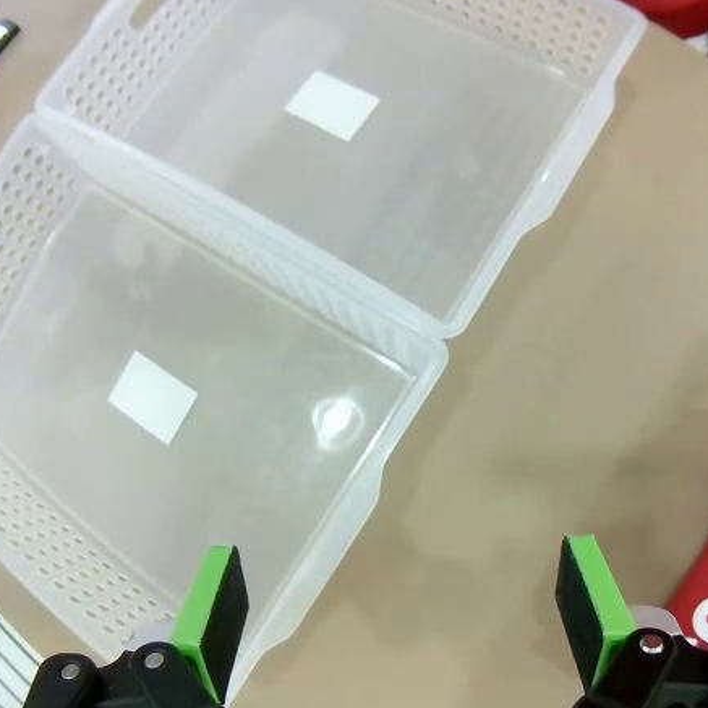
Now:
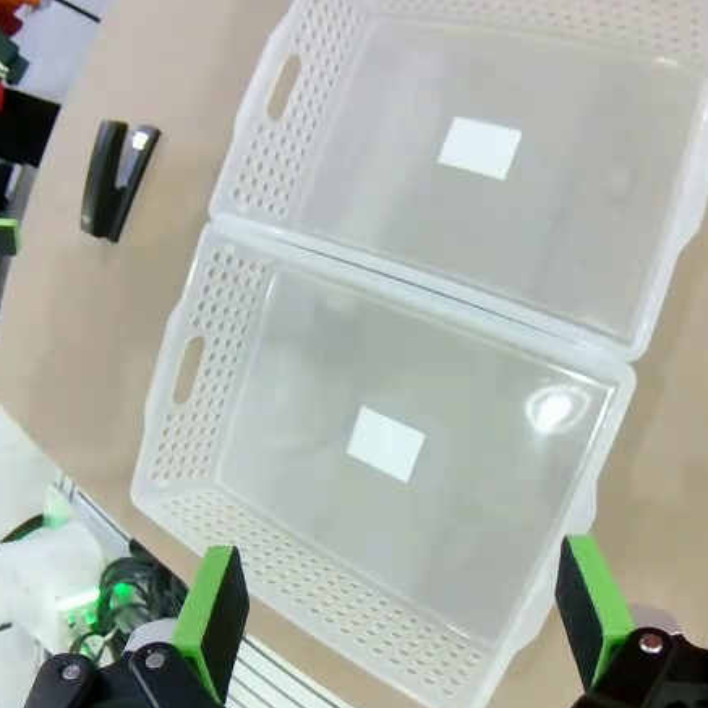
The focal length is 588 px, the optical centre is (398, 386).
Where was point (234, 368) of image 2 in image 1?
[11, 284]
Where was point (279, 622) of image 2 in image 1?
[10, 586]
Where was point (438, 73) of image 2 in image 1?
[314, 27]
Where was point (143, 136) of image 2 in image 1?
[2, 30]
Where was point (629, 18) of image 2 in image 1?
[528, 15]
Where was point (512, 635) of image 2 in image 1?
[262, 634]
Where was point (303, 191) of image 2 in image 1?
[137, 112]
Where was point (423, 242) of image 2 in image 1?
[245, 187]
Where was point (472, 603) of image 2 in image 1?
hidden
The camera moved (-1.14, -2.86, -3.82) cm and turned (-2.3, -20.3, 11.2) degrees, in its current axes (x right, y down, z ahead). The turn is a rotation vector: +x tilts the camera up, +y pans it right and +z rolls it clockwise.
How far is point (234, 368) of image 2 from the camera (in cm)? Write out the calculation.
Match in image 1: (11, 284)
Lens distortion: too large to triangulate
Depth by eye ≈ 42.2 cm
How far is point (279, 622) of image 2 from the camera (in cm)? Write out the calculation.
Match in image 1: (10, 586)
Lens distortion: too large to triangulate
Depth by eye ≈ 43.0 cm
